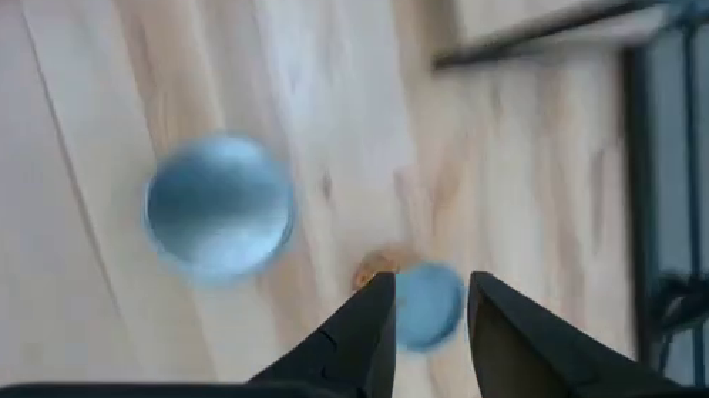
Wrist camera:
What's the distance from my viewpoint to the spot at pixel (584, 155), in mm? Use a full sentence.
Along the camera's viewing axis, the spot at pixel (584, 155) is 417 millimetres out.

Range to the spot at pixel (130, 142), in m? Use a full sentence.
In this image, the depth of the spot at pixel (130, 142) is roughly 0.286 metres.

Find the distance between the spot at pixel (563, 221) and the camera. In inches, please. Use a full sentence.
The depth of the spot at pixel (563, 221) is 16.4 inches.

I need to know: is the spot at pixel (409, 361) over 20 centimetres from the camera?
yes

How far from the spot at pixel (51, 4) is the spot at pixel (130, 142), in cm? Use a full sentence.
The vector from the spot at pixel (130, 142) to the spot at pixel (51, 4) has a length of 8.1 centimetres.

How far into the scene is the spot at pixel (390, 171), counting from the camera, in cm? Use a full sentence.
The camera is separated from the spot at pixel (390, 171) by 34.8 centimetres.

